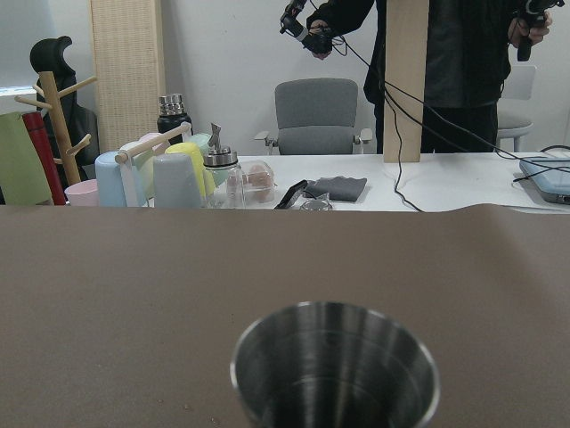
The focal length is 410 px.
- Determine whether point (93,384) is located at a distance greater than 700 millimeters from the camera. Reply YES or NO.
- NO.
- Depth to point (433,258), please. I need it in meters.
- Estimated at 0.414 meters.
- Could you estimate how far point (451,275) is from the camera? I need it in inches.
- 15.0 inches or so.
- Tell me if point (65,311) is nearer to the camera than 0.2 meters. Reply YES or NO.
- NO.
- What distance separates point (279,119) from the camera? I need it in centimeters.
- Around 226.7 centimeters.
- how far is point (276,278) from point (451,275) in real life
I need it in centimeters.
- Roughly 16.2 centimeters.
